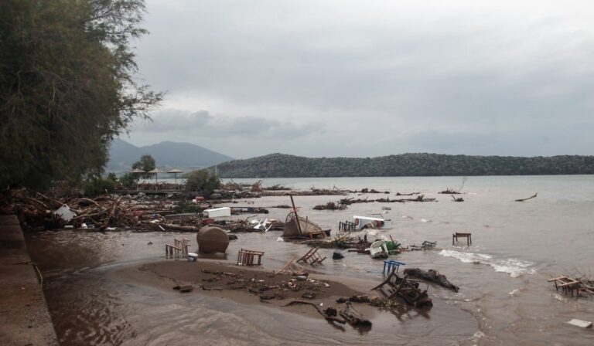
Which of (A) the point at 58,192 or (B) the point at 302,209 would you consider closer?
(A) the point at 58,192

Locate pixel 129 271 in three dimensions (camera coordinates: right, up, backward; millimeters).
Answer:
(-5233, -3082, -12984)

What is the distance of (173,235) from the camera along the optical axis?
2186 cm

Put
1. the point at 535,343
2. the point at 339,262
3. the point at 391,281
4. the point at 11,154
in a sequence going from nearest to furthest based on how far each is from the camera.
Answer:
the point at 535,343, the point at 11,154, the point at 391,281, the point at 339,262

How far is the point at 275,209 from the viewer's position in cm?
4138

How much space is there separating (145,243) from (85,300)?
30.7 ft

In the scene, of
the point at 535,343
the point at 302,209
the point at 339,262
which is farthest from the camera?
the point at 302,209

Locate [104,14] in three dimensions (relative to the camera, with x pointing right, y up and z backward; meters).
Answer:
(-6.75, 5.58, -14.59)

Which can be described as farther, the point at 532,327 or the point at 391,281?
the point at 391,281

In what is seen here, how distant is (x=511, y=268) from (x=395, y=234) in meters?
9.66

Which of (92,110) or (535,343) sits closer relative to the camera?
(535,343)

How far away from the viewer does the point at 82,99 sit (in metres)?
10.9

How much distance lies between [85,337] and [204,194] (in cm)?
4470

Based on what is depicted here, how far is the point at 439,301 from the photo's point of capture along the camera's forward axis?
10.9 meters

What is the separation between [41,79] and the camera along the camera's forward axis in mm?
10195

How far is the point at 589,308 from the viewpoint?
10.3m

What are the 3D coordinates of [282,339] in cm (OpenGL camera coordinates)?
(-27, -319, -795)

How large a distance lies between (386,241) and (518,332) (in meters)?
9.26

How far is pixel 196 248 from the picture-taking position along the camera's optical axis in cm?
1797

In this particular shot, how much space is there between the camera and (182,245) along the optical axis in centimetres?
1581

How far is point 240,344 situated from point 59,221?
1803cm

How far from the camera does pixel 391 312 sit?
9648 millimetres

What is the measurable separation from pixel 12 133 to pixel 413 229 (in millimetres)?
22725
